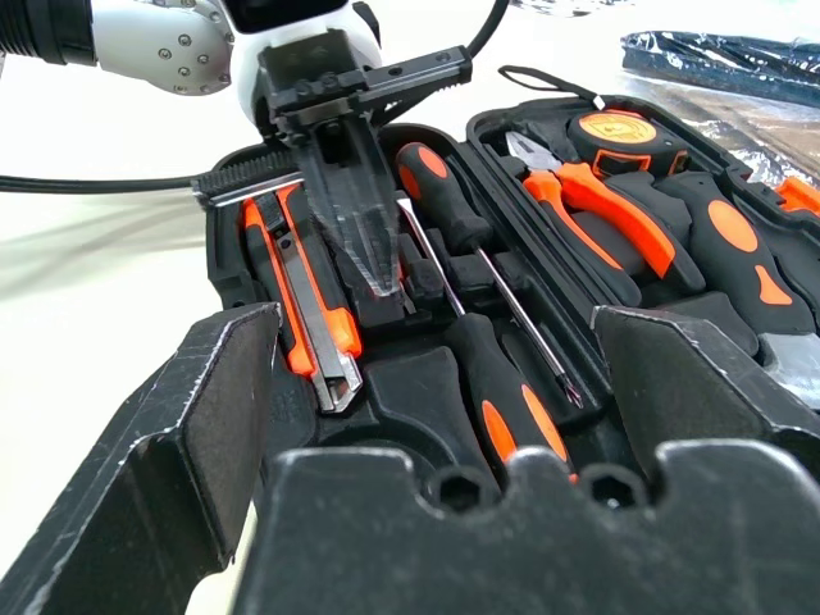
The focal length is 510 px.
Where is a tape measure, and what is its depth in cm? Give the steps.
Location: (619, 141)
Edges: (574, 144), (684, 144)
Apparent size = 684 − 574 = 110 px
Physical size ≈ 6.5 cm
Distance = focal length × physical size / apparent size = 510 × 6.5 / 110 = 30.1 cm
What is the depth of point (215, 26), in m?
0.233
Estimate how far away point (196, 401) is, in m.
0.062
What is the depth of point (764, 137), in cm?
33.5
